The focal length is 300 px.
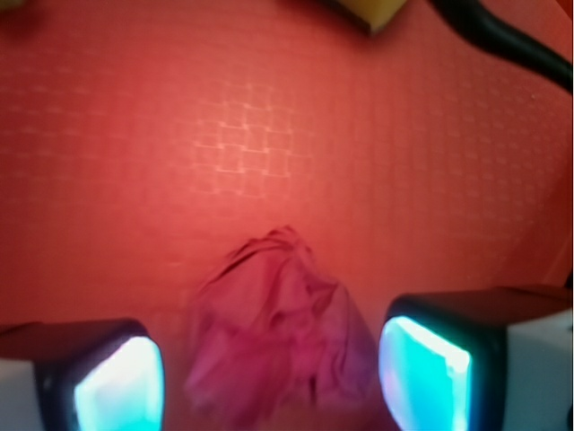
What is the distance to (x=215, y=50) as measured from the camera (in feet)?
0.370

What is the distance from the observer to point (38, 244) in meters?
0.097

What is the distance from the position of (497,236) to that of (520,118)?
5.9 centimetres

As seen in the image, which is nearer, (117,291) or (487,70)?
(117,291)

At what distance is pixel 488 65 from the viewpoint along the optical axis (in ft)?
0.424

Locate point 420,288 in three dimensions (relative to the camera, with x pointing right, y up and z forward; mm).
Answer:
(57, -27, 112)

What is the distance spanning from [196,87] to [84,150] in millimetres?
47

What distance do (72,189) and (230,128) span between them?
0.060 meters

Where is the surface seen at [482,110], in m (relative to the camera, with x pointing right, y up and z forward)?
(0.094, 0.049, 0.125)

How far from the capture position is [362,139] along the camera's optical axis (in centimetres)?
11.6

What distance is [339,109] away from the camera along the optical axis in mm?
116

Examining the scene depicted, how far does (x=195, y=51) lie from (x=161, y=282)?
8.8 cm

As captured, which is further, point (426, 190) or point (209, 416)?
point (426, 190)

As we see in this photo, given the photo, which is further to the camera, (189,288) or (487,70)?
(487,70)

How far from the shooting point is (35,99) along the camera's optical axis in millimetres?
102

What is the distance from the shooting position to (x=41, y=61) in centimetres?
10.4

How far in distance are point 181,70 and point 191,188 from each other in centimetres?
4.6

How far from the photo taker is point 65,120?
103 mm

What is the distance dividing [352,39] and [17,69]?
0.135 meters

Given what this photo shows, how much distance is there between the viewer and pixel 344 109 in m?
0.117

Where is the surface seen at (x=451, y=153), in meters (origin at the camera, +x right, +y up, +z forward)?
(0.075, 0.028, 0.121)
